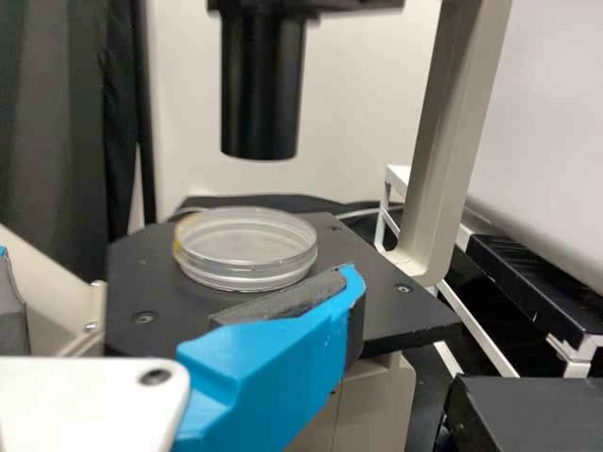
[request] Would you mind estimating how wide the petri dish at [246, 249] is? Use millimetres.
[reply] 91 mm
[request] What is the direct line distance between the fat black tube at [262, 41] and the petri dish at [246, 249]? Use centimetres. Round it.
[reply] 12 cm
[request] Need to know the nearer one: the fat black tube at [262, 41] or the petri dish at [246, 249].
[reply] the fat black tube
